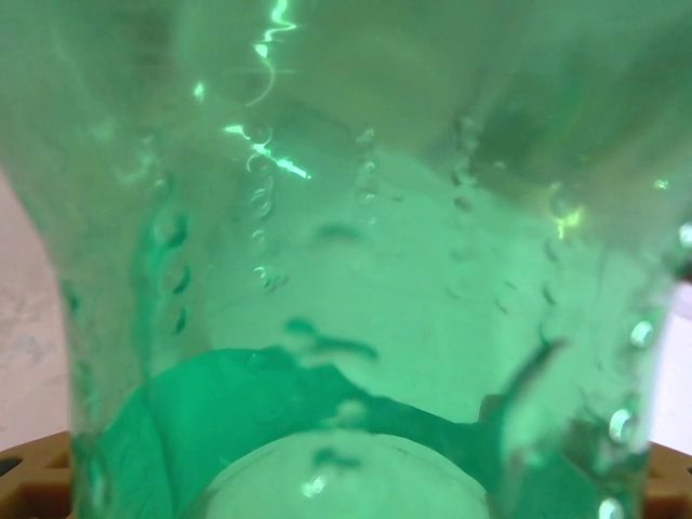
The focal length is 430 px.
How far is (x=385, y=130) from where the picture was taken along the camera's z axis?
0.281m

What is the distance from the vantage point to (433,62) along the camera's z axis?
0.906ft

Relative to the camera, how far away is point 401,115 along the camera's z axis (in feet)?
0.924

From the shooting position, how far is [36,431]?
1.567 feet

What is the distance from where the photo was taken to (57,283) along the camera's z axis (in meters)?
0.409

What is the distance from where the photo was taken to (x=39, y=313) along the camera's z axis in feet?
1.323

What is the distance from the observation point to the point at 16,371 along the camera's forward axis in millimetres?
410

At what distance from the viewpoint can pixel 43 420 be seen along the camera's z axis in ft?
1.586

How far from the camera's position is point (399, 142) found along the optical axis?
0.928 feet
